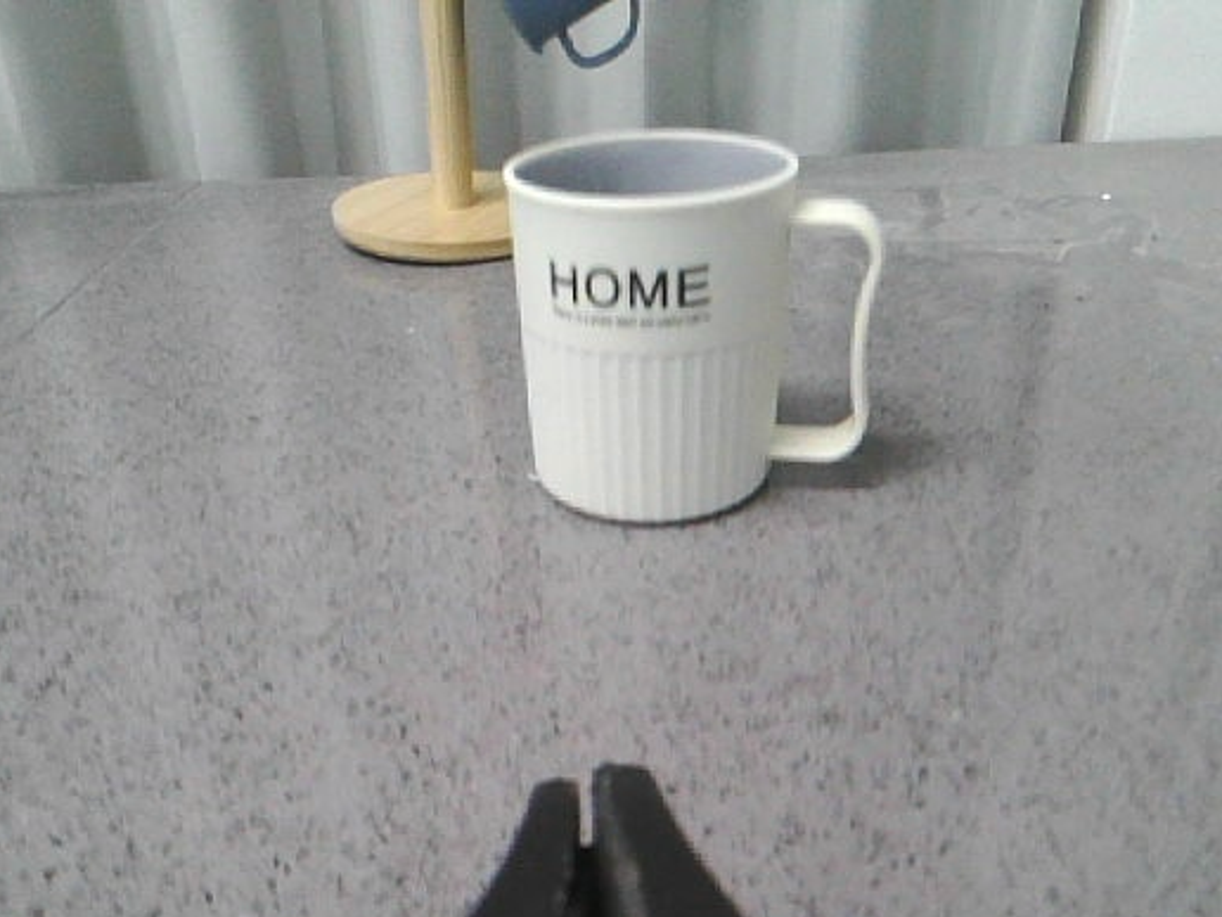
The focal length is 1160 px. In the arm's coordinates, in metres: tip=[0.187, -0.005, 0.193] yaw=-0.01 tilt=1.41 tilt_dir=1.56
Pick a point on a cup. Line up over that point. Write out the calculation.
Cup: at (652, 235)
Where the gripper would land: below the picture
Error right in the picture ≈ 0.018 m
Error up in the picture ≈ 0.218 m
Picture right, in the arm's axes = (cos(yaw), sin(yaw)) = (cos(-0.01), sin(-0.01)) = (1.000, -0.010)
Picture up, in the arm's axes = (-sin(yaw), cos(yaw)) = (0.010, 1.000)
Move = error right * picture right + error up * picture up = 0.018 * (1.000, -0.010) + 0.218 * (0.010, 1.000) = (0.020, 0.218) m
Target = tip + move = (0.187, -0.005) + (0.020, 0.218) = (0.207, 0.213) m
Length of the move = sqrt(0.020^2 + 0.218^2) = 0.219 m
Already lined up (within 0.02 m)? 0.219 >= 0.02, so no
